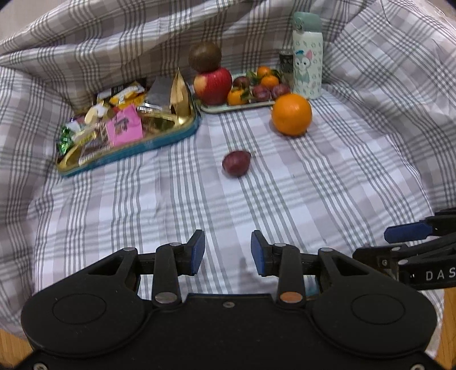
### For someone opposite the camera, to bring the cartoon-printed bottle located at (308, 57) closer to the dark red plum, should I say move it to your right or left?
right

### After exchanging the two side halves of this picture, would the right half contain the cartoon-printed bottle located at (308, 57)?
no

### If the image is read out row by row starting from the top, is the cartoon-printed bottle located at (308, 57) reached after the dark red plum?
no

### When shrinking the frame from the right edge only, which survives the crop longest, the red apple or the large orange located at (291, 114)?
the red apple

